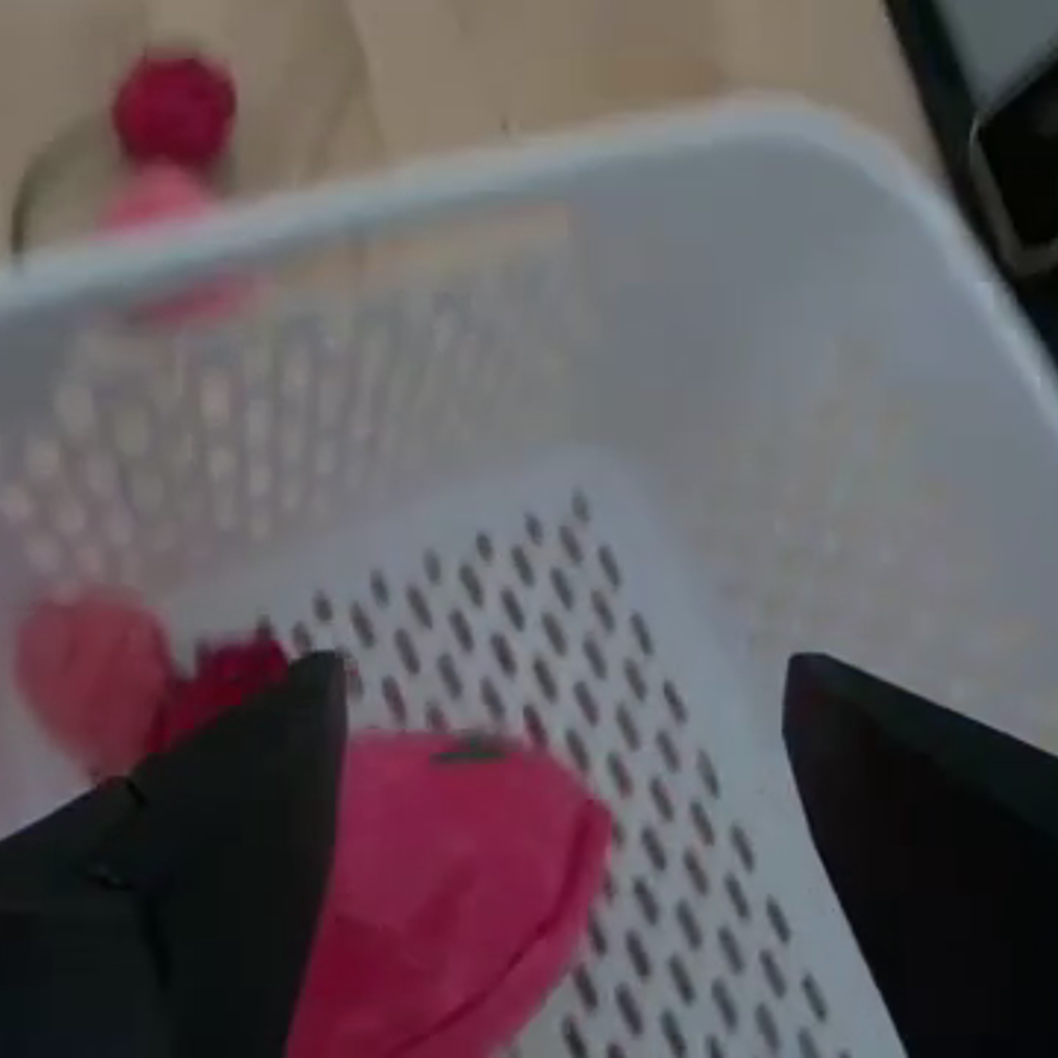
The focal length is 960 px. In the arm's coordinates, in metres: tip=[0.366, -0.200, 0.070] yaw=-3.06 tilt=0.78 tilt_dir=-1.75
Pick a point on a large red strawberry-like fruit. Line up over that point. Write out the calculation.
Large red strawberry-like fruit: pixel (430, 900)
Going straight down, the gripper lands at: (458, 782)
Error right in the picture ≈ -0.005 m
Error up in the picture ≈ -0.020 m
Picture right, in the arm's axes = (cos(yaw), sin(yaw)) = (cos(-3.06), sin(-3.06)) = (-0.997, -0.082)
Picture up, in the arm's axes = (-sin(yaw), cos(yaw)) = (0.082, -0.997)
Move = error right * picture right + error up * picture up = -0.005 * (-0.997, -0.082) + (-0.020) * (0.082, -0.997) = (0.003, 0.020) m
Target = tip + move = (0.366, -0.200) + (0.003, 0.020) = (0.369, -0.180) m
Distance to move = sqrt(0.003^2 + 0.020^2) = 0.02022 m
Lined up already (within 0.02 m)? 0.02022 >= 0.02, so no
